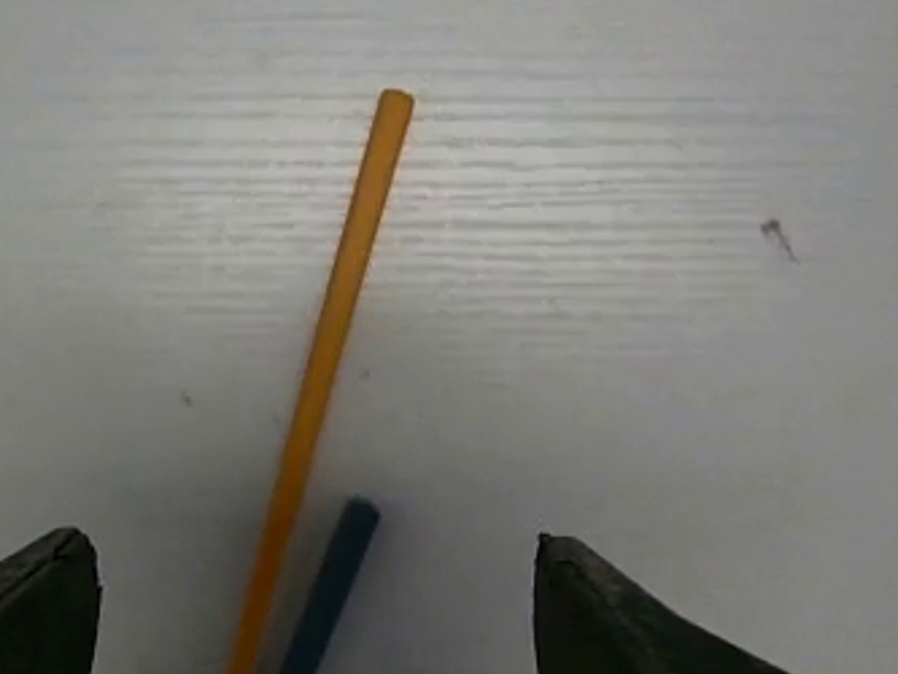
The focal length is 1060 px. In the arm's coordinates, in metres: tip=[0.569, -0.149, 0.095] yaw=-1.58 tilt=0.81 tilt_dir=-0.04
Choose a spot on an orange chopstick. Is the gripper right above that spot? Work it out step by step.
Orange chopstick: pixel (389, 125)
Where the gripper would land: (316, 489)
Gap right in the picture ≈ 0.015 m
Gap up in the picture ≈ 0.075 m
Picture right, in the arm's axes = (cos(yaw), sin(yaw)) = (cos(-1.58), sin(-1.58)) = (-0.009, -1.000)
Picture up, in the arm's axes = (-sin(yaw), cos(yaw)) = (1.000, -0.009)
Move = gap right × picture right + gap up × picture up = 0.015 × (-0.009, -1.000) + 0.075 × (1.000, -0.009) = (0.075, -0.016) m
Goal = tip + move = (0.569, -0.149) + (0.075, -0.016) = (0.644, -0.165) m
Distance to move = √(0.075² + (-0.016)²) = 0.077 m
Lined up (within 0.02 m)? 0.077 ≥ 0.02, so no
